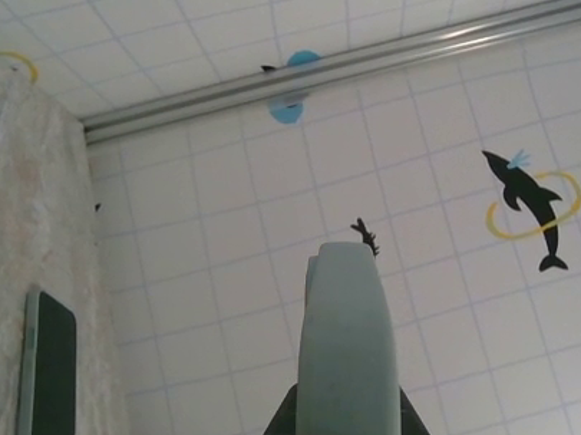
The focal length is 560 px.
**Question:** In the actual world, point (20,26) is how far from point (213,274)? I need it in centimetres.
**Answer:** It's about 36.6 centimetres.

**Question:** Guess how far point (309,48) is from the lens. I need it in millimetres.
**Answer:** The depth is 750 millimetres.

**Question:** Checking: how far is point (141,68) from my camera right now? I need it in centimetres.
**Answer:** About 71.2 centimetres from the camera.

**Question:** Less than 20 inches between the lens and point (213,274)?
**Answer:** No.

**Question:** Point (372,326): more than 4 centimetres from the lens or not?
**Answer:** Yes.

